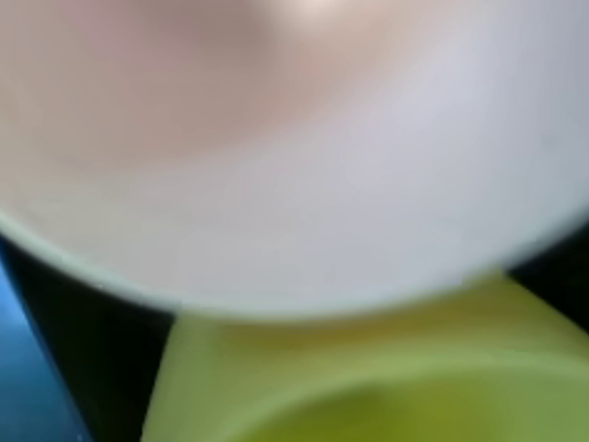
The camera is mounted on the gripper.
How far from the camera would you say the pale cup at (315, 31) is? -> 5.9 inches
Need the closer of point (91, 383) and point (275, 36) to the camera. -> Point (275, 36)
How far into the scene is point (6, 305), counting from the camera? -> 6.6 inches
